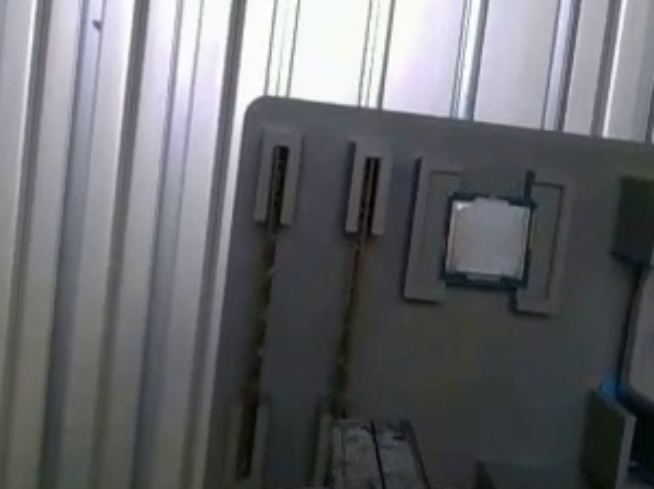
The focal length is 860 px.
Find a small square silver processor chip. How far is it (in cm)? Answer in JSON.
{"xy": [492, 240], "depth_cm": 34.9}
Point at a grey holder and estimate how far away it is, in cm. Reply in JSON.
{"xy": [481, 355], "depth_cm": 36.5}
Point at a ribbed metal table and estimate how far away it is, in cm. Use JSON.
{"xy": [5, 114], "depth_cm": 35.5}
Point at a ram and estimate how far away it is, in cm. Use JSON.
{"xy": [350, 305], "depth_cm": 35.7}
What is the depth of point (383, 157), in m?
0.333
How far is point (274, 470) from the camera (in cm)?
36.4
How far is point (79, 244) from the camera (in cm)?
36.2
